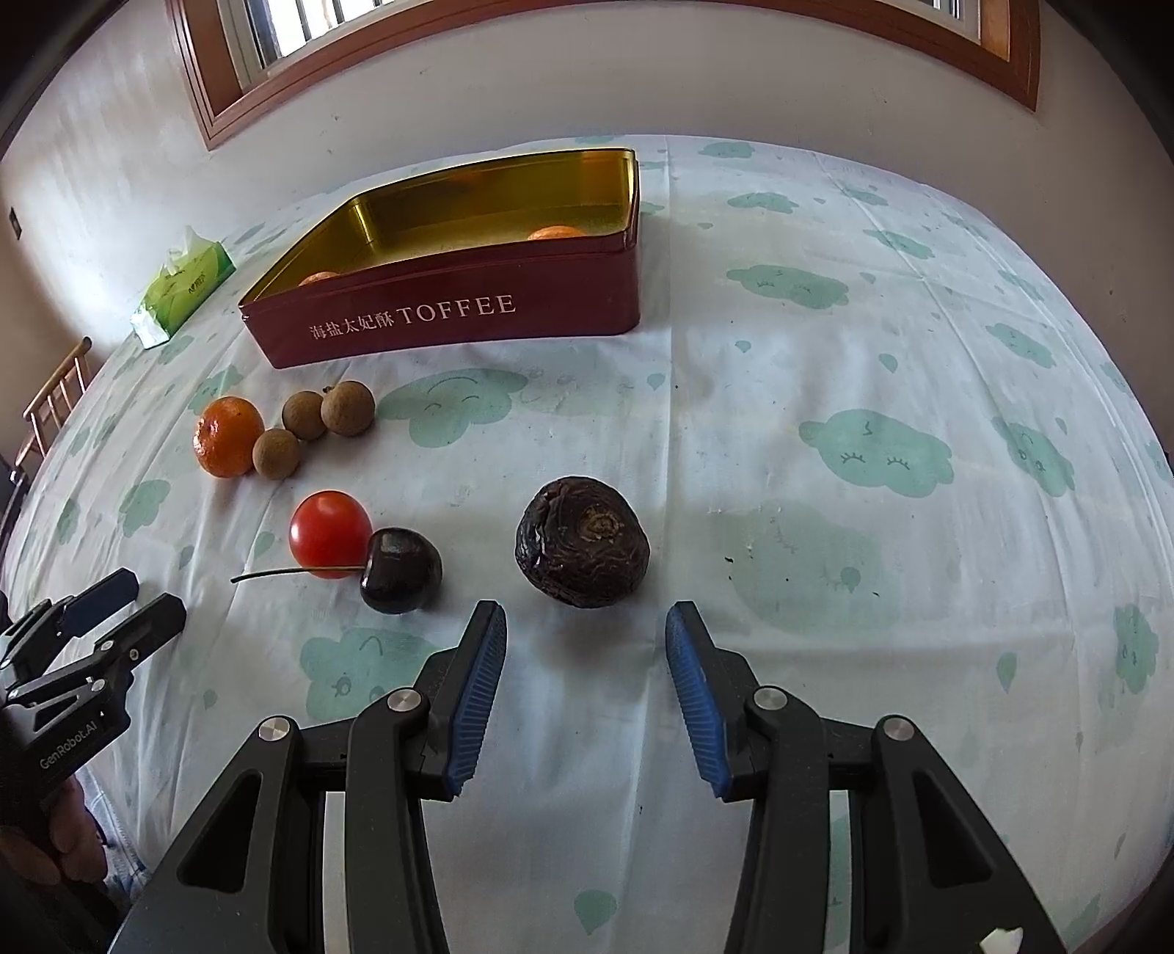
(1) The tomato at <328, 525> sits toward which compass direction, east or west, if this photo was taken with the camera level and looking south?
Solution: east
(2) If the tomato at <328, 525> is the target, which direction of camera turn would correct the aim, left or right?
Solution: left
